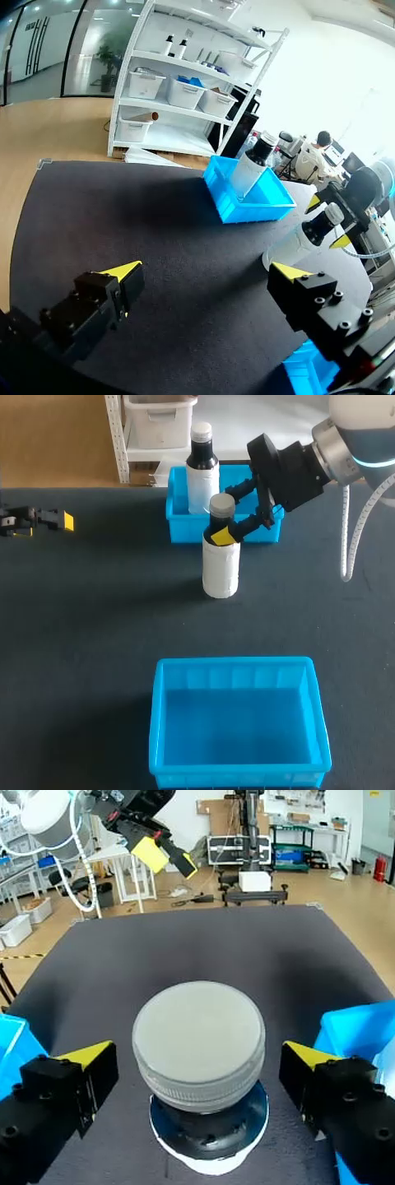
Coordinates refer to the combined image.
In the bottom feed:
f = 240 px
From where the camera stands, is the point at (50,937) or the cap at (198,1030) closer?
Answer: cap at (198,1030)
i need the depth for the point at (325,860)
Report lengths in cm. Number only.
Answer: 330.5
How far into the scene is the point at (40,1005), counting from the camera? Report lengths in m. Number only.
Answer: 0.362
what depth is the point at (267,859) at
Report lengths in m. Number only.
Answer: 3.047
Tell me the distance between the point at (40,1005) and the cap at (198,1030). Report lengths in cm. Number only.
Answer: 40.2
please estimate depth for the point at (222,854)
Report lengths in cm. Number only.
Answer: 300.4
